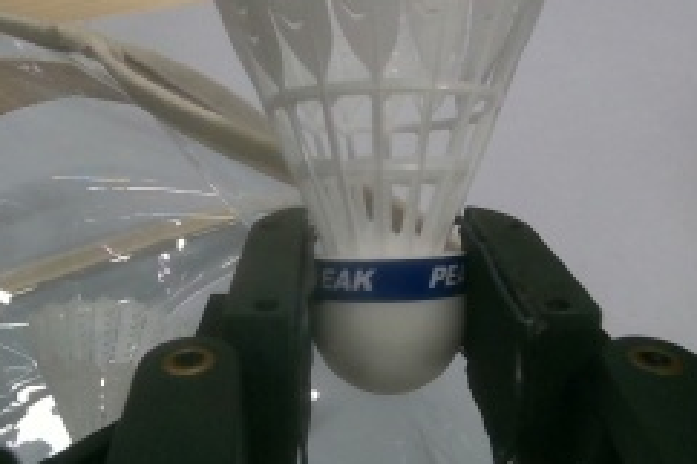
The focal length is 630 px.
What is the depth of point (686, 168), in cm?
43.5
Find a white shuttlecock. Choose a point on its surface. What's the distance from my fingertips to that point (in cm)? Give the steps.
Where the fingertips would meet: at (379, 263), depth ≈ 11.4 cm
White shuttlecock: at (93, 335), depth ≈ 29.6 cm
Ahead = object depth - fingertip depth = 29.6 - 11.4 = 18.2 cm
Right of the fingertips ≈ -12.0 cm
Down from the fingertips ≈ 4.6 cm
Total distance = √(ahead² + right² + down²) = √(18.2² + (-12.0)² + 4.6²) = 22.3 cm
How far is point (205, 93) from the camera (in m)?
0.21
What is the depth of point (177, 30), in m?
0.38
